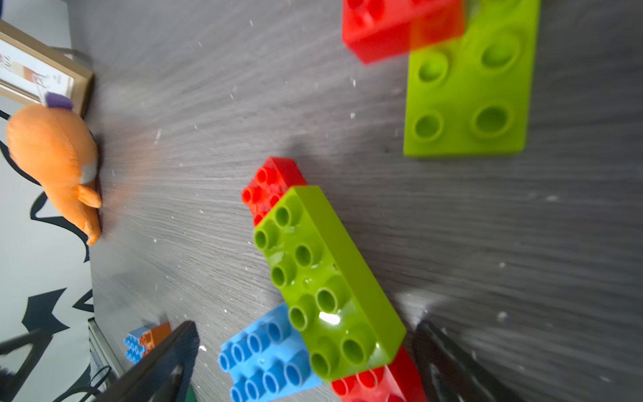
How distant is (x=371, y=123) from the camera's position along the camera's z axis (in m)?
0.106

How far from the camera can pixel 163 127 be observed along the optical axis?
241 mm

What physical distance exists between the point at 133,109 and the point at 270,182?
295 mm

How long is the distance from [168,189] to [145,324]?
0.215 meters

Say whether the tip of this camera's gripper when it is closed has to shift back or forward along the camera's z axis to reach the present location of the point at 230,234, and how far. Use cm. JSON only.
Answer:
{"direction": "forward", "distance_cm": 8.6}

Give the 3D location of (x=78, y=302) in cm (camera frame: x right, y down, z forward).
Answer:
(-61.8, 24.9, 60.1)

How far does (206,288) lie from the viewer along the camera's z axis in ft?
0.692

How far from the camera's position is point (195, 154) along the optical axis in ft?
0.673

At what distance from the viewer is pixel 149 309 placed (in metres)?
0.314

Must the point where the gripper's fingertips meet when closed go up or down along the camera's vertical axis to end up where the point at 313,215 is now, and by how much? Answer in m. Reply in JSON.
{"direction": "up", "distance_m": 0.045}

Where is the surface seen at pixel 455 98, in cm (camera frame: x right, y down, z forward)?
(4.6, -3.1, 7.1)

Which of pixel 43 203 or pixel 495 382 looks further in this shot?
pixel 43 203

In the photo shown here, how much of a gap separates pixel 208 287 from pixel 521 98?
234mm

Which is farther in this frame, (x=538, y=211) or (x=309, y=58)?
(x=309, y=58)

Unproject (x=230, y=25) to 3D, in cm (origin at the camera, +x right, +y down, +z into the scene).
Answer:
(-5.7, -12.0, 16.3)

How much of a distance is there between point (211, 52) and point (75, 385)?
0.929 m

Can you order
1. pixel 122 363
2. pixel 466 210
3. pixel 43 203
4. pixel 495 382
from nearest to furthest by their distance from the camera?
1. pixel 495 382
2. pixel 466 210
3. pixel 122 363
4. pixel 43 203

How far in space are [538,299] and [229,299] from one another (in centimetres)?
18.9

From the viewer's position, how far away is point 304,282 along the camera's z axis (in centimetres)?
9.4

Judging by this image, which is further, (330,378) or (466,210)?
(466,210)

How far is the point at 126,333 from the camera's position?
1.307ft

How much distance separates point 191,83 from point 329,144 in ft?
0.513

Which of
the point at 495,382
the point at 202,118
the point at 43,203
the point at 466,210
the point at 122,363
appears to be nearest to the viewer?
the point at 495,382

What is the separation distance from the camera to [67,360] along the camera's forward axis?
1.964 ft

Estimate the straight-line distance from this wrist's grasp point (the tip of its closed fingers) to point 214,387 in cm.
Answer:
19.1

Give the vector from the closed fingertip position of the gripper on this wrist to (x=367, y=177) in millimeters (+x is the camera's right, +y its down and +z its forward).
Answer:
(27, -62, 14)

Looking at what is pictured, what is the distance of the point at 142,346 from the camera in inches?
10.83
